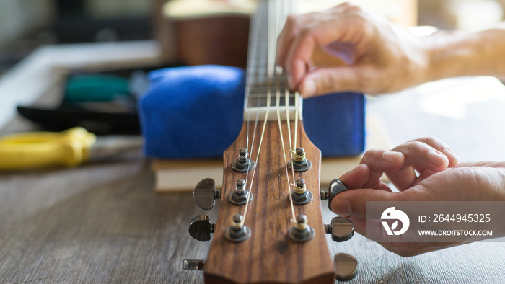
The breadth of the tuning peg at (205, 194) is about 0.018 m.
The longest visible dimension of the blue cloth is 0.208 m.
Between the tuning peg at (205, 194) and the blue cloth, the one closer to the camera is the tuning peg.
